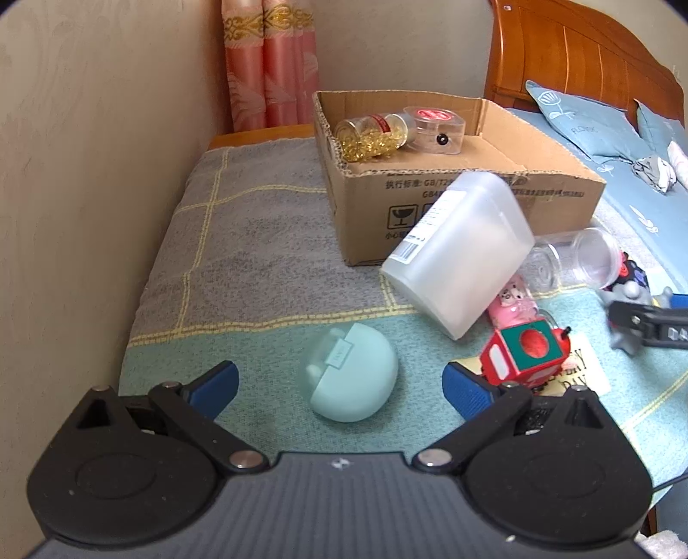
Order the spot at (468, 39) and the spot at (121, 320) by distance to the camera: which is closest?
the spot at (121, 320)
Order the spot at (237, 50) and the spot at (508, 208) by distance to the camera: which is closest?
the spot at (508, 208)
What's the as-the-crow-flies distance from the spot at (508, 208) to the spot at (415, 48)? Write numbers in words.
one thousand two hundred fourteen millimetres
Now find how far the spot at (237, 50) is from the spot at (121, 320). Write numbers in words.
four hundred eighty millimetres
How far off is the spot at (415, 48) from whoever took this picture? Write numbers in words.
nine hundred sixty-four millimetres
